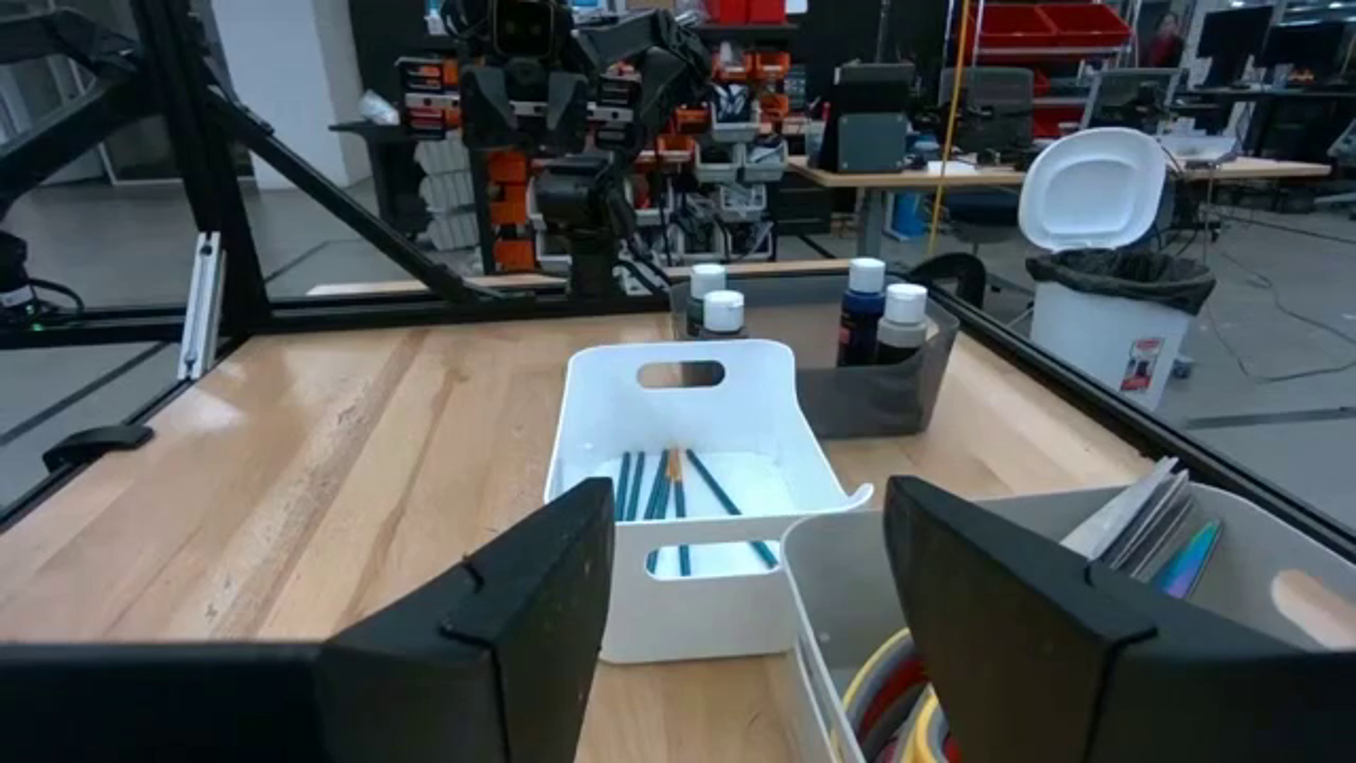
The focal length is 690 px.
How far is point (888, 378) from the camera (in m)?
0.468
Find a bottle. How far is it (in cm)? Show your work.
Location: (901, 329)
Endpoints: (901, 285), (901, 361)
Apparent size = 361 − 285 = 76 px
Real size ≈ 5.2 cm
Depth = focal length × real size / apparent size = 690 × 5.2 / 76 = 47.2 cm
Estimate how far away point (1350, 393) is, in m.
2.466
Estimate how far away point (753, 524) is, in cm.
26.8
